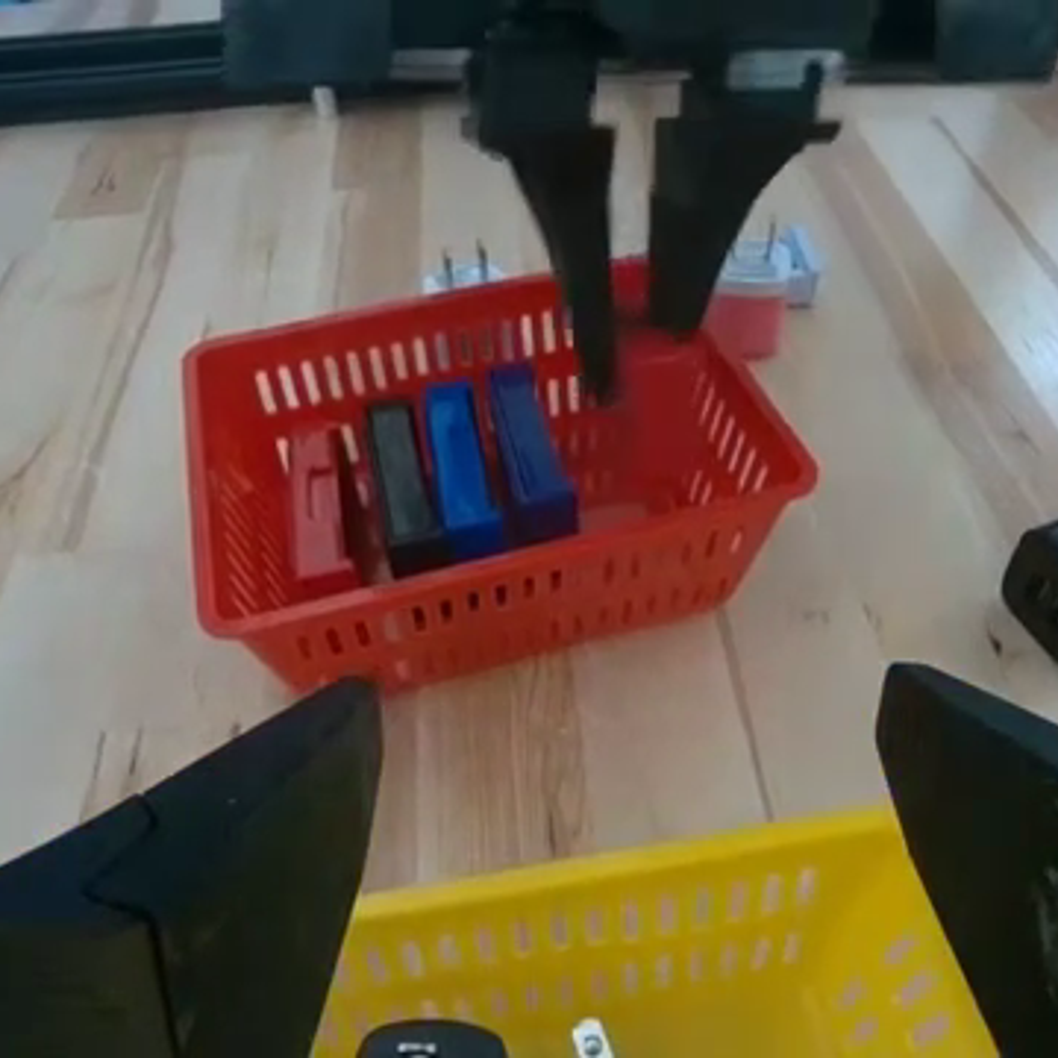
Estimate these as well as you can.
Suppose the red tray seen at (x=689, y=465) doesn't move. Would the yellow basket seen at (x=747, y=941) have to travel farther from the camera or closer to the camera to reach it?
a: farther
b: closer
a: farther
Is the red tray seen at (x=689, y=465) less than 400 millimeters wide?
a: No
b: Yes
b: Yes
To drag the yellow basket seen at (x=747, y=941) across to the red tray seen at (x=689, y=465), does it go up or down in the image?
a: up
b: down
a: up
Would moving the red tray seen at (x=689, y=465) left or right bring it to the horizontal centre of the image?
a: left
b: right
a: left
